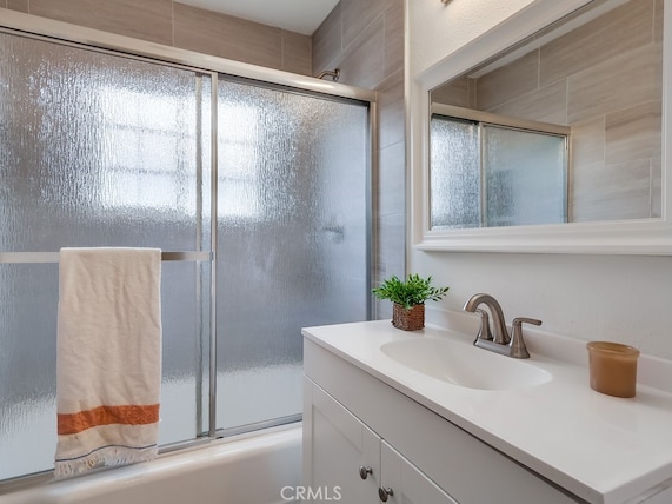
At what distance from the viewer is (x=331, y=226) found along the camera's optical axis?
155 centimetres

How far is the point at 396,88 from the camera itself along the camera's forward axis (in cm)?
145

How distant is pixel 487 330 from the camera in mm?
978

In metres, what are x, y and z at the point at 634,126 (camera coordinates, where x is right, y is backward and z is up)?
(0.61, -0.72, 0.26)

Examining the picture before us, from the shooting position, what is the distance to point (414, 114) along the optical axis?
1.31 m

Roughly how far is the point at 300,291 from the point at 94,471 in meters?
0.95

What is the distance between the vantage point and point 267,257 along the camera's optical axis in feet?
4.65

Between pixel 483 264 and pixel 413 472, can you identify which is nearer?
pixel 413 472

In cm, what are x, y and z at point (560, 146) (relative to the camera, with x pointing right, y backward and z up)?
(55, -85, 26)

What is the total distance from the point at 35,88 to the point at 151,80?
0.35m

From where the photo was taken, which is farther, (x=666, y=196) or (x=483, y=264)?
(x=483, y=264)

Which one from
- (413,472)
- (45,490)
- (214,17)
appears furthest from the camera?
(214,17)

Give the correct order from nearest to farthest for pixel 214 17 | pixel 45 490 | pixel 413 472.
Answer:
pixel 413 472, pixel 45 490, pixel 214 17

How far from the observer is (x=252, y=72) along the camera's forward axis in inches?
53.4

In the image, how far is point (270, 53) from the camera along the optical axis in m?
2.03

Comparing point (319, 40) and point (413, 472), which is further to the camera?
point (319, 40)

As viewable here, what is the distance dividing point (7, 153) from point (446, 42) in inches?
58.3

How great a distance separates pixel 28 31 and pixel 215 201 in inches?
29.9

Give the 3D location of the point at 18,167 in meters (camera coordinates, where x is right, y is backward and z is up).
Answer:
(-1.02, -1.04, 0.27)

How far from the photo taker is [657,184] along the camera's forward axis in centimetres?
69

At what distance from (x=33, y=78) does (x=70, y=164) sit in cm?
28

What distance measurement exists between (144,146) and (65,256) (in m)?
0.46

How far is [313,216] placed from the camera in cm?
151
